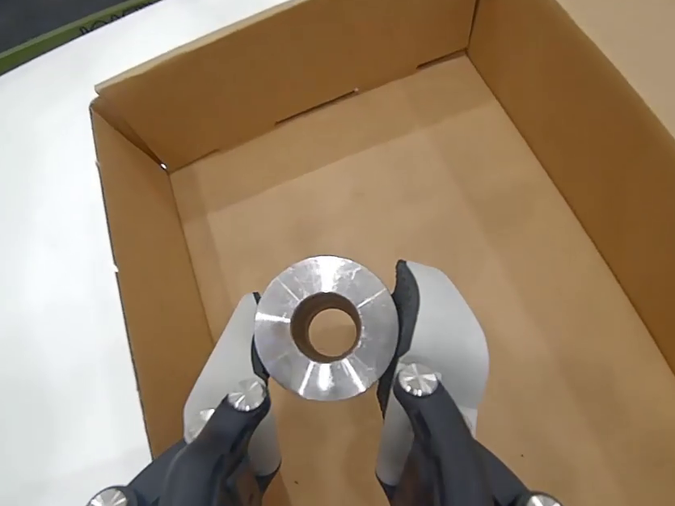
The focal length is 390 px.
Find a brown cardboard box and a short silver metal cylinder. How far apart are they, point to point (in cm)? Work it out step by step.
Brown cardboard box: pixel (579, 120), depth: about 17.3 cm
Short silver metal cylinder: pixel (320, 284), depth: about 10.7 cm
Difference across the image: about 13.9 cm
Depth difference = 17.3 - 10.7 = 6.6 cm
Total distance = sqrt(difference across the image^2 + depth difference^2) = sqrt(13.9^2 + 6.6^2) = 15.4 cm
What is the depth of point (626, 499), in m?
0.158
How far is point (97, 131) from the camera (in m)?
0.178
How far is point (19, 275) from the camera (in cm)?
24.0
